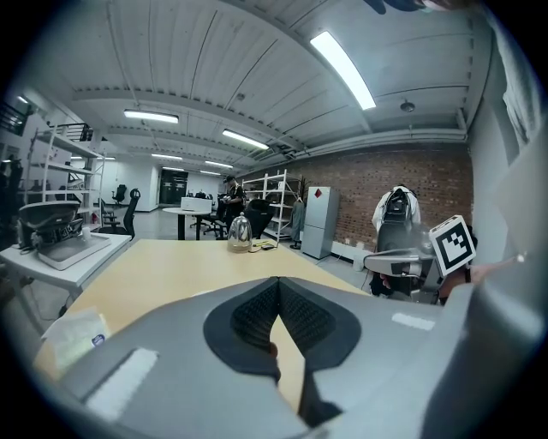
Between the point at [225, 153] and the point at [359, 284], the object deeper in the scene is the point at [225, 153].
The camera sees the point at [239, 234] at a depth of 0.73 m.
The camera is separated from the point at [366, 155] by 2.25 m.
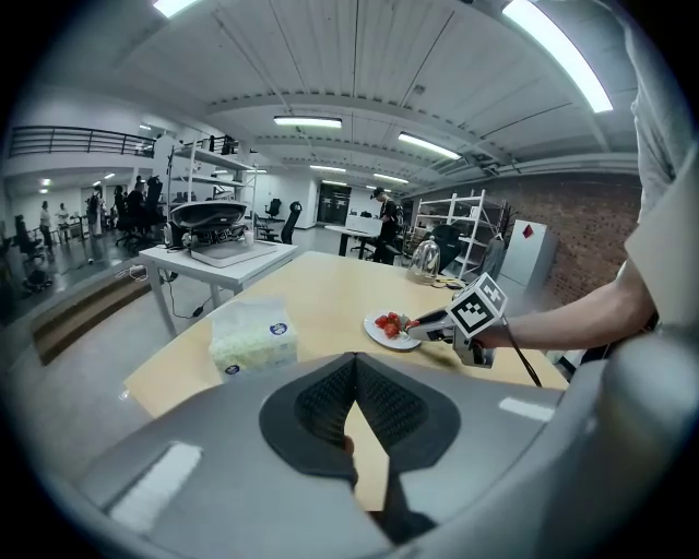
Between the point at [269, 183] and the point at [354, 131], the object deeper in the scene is the point at [269, 183].
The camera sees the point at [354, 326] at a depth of 0.40 m.
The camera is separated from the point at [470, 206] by 3.13 m.
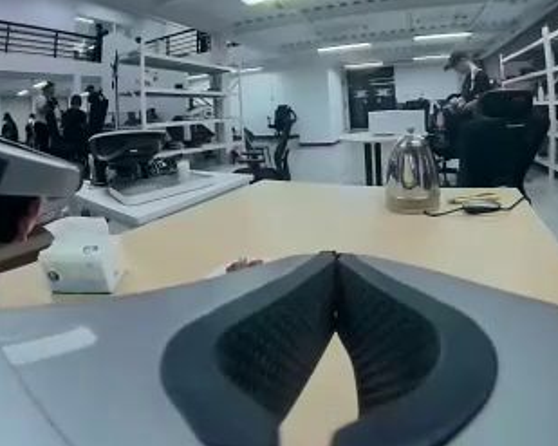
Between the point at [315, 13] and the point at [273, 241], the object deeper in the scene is the point at [315, 13].
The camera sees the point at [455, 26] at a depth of 3.25 m.
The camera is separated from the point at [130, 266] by 0.59 m.
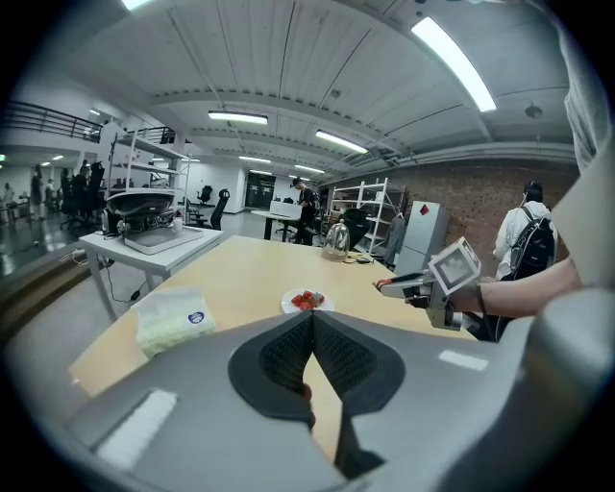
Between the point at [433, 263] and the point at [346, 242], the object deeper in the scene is the point at [346, 242].
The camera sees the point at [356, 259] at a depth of 0.88 m.
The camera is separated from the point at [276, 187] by 5.20 m.
